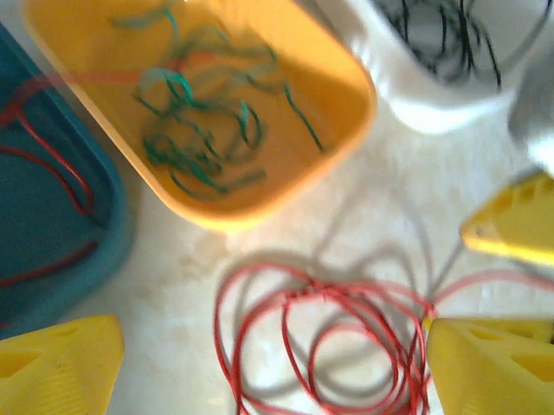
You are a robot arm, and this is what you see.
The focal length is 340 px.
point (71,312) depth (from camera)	23.1 cm
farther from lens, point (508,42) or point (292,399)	Point (508,42)
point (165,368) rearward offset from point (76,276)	4.9 cm
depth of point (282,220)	26.3 cm
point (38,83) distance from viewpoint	21.1 cm
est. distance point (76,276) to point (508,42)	41.2 cm
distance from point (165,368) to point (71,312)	7.6 cm
